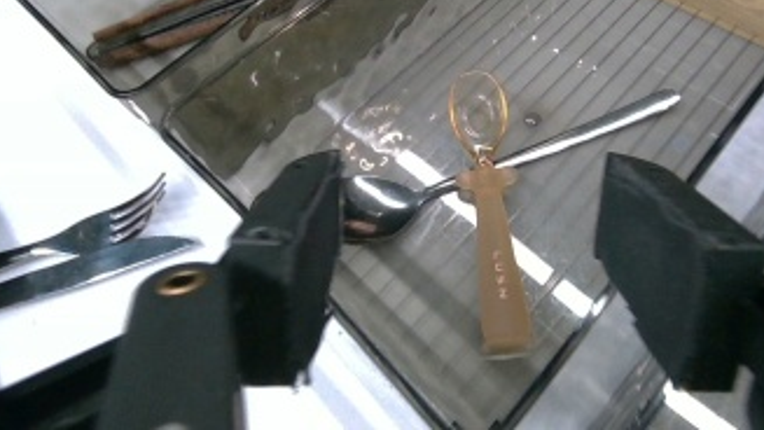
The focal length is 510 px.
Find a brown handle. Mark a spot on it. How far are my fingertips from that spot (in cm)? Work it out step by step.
Where the fingertips would meet: pixel (460, 179), depth: about 11.2 cm
Brown handle: pixel (508, 333), depth: about 19.3 cm
Forward = object depth - fingertip depth = 19.3 - 11.2 = 8.1 cm
Right of the fingertips: about 2.5 cm
Down from the fingertips: about 6.3 cm
Distance = sqrt(forward^2 + right^2 + down^2) = sqrt(8.1^2 + 2.5^2 + 6.3^2) = 10.6 cm
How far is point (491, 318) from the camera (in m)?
0.196
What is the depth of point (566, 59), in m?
0.270
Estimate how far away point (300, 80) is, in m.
0.247
